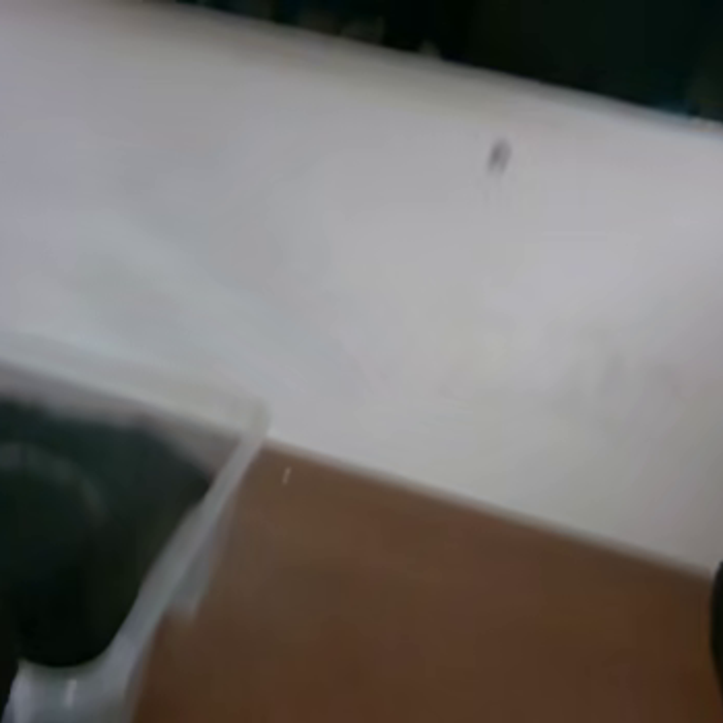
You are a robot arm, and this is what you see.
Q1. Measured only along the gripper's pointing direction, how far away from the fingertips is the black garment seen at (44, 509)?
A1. 191 millimetres

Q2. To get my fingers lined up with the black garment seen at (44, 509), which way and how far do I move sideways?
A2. 141 millimetres to the left

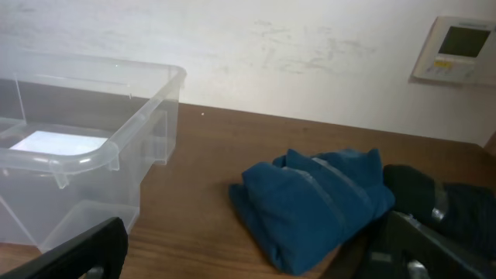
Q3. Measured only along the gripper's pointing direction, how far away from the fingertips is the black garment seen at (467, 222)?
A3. 180 millimetres

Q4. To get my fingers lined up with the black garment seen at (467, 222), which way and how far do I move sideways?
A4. 287 millimetres to the right

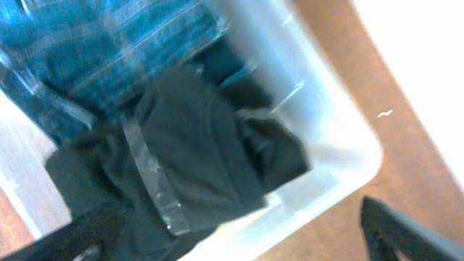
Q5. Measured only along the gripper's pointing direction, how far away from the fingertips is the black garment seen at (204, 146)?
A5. 87 millimetres

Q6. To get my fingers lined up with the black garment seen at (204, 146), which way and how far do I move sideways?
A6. 20 millimetres to the left

